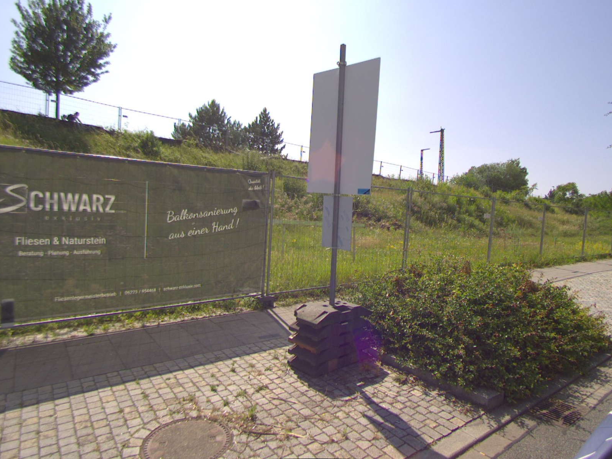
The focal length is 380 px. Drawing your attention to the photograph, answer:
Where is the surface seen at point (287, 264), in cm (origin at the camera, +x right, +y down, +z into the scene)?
(-34, 63, 714)

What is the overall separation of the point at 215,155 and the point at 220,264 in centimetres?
2096

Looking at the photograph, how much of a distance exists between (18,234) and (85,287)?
826 millimetres

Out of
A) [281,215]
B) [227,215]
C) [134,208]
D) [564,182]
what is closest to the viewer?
[134,208]

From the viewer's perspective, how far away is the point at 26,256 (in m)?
3.99

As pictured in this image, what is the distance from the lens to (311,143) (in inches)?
155

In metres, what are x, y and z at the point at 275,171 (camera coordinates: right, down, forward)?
(-0.44, -0.83, 5.63)

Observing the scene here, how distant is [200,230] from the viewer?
16.6 ft

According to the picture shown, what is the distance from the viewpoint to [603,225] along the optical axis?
44807 millimetres

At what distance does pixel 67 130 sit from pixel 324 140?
69.6 ft

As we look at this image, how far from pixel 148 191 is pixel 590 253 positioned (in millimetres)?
16632

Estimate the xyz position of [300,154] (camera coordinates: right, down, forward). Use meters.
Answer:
(-0.44, -6.03, 31.77)

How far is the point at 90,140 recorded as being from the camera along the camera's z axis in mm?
19807

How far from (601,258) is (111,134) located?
24.5 m

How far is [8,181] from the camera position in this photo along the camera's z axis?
3.86 meters

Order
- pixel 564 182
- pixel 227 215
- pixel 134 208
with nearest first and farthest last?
pixel 134 208 → pixel 227 215 → pixel 564 182

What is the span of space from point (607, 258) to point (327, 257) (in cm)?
1273

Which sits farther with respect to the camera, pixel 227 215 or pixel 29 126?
pixel 29 126

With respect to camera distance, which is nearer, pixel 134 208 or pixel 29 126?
pixel 134 208

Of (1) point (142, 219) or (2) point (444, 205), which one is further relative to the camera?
(2) point (444, 205)

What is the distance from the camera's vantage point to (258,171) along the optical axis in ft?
18.3

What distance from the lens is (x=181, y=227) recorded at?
4.92 metres

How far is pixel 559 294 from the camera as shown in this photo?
24.1 ft
